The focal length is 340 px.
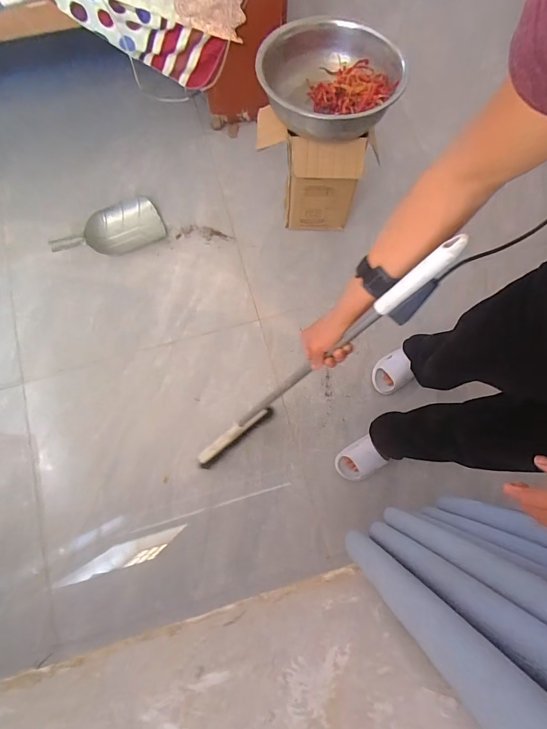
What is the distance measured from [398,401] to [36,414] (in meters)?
1.13

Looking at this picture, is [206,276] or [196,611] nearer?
[196,611]

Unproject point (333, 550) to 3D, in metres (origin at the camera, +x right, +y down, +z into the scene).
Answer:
(0.175, 0.546, 1.007)

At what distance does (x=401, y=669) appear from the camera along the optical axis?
1.759ft

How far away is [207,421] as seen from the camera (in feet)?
3.56

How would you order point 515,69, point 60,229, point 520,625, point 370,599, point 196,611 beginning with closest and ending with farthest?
point 515,69, point 520,625, point 370,599, point 196,611, point 60,229

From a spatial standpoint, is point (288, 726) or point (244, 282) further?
point (244, 282)

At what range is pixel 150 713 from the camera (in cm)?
58.5

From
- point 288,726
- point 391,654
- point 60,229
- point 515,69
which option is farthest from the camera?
point 60,229

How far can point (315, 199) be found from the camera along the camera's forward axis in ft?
3.73

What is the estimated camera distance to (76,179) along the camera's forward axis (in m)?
1.22

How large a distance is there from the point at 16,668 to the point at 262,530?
0.73 metres

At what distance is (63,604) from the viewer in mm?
1083

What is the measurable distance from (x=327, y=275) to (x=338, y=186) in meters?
0.28

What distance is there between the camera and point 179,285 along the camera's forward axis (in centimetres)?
119.3

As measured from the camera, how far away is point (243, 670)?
639 mm

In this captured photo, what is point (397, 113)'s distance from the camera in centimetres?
133.5

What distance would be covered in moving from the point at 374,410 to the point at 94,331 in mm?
967

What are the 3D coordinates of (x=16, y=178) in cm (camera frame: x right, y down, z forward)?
(-84.6, -61.2, 112.9)

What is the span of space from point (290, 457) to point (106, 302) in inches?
31.54

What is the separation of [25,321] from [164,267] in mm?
494

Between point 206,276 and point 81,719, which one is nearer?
point 81,719

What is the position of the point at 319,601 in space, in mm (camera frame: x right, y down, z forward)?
(109, 563, 818)
